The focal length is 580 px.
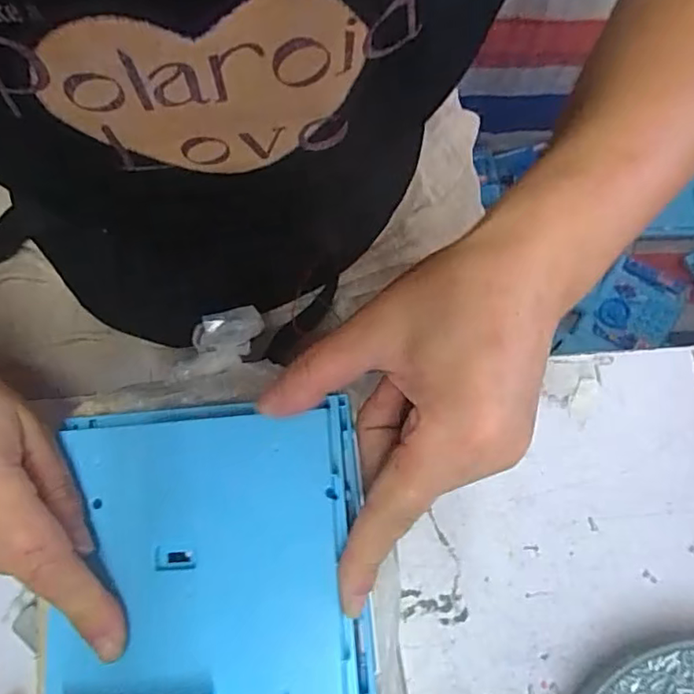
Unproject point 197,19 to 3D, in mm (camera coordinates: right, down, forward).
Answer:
(-42, -89, 168)

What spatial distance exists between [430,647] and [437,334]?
162 mm

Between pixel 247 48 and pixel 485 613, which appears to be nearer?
pixel 247 48

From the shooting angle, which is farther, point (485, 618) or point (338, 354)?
point (485, 618)

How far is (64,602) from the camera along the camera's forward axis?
0.643ft

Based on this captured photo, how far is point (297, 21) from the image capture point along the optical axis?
0.177 m

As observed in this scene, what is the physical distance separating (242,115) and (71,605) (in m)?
0.186

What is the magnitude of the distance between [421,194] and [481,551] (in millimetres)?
231

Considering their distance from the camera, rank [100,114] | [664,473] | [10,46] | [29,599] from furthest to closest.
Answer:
[664,473] > [29,599] > [100,114] > [10,46]

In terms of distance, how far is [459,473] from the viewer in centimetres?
20.3

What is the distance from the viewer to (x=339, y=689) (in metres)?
0.200

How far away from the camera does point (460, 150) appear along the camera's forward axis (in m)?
0.425

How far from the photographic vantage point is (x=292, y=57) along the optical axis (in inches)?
7.38

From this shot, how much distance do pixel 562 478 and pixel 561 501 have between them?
1.2 cm

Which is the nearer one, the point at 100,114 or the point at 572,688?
the point at 100,114

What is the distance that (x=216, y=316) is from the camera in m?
0.269

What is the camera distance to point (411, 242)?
0.419 m

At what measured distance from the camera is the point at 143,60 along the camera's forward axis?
175mm

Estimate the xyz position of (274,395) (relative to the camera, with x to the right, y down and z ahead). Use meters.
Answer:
(-0.030, 0.020, 0.226)

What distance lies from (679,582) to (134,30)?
1.046ft

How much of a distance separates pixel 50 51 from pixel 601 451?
287 millimetres

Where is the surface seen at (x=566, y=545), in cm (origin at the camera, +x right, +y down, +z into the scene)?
(10.7, 10.0, 28.7)

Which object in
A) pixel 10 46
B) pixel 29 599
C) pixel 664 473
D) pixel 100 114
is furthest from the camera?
pixel 664 473
